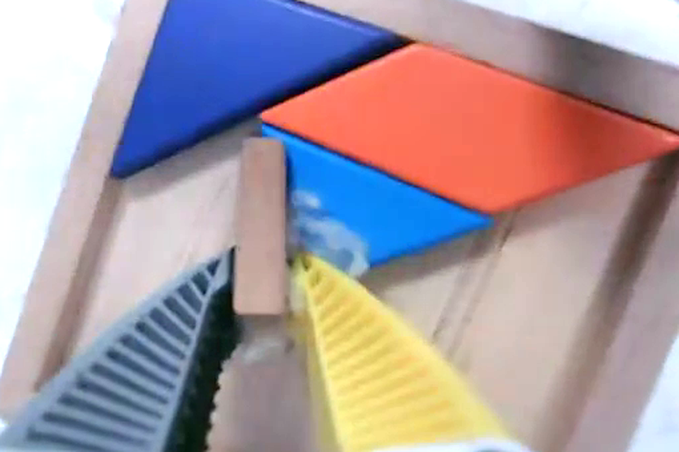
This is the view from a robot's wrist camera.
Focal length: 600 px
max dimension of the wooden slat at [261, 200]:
3.4 centimeters.
